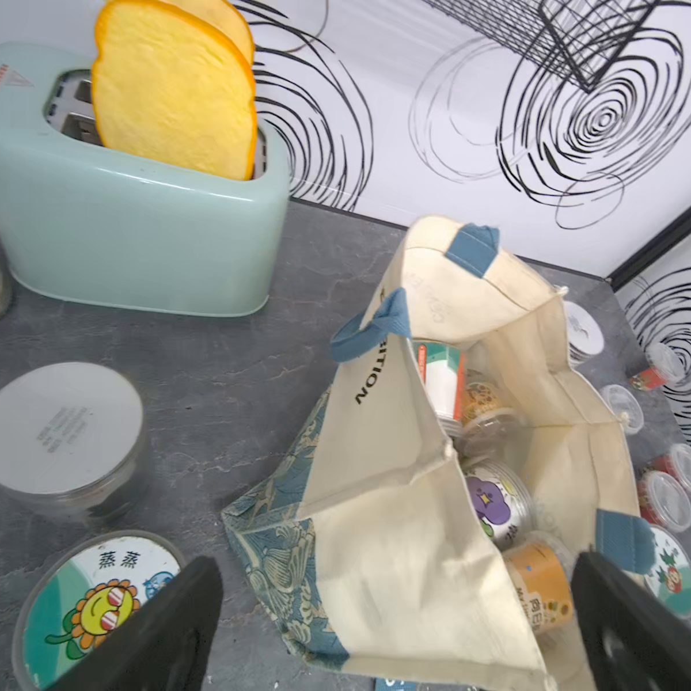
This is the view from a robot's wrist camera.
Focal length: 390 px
Only counting the approach direction, the canvas bag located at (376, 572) is forward of the fingertip plane by 95 mm.
In the left-right direction, the canvas bag is displaced from the claw by 11 mm to the left.
From the hand camera's perspective, the canvas bag is offset from the gripper centerline by 137 mm down.
